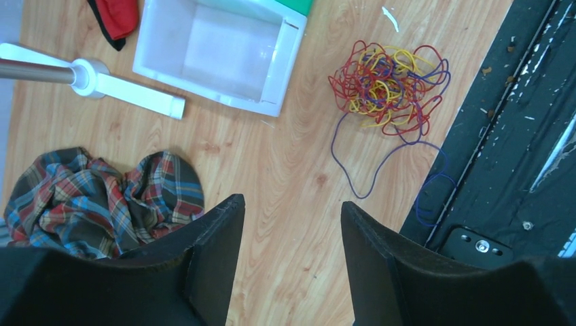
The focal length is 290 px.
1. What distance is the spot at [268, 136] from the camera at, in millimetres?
401mm
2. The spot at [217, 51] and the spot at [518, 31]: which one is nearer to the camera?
the spot at [518, 31]
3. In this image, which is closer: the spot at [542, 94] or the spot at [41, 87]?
the spot at [542, 94]
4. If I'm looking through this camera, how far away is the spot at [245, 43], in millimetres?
390mm
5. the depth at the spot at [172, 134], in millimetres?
445mm
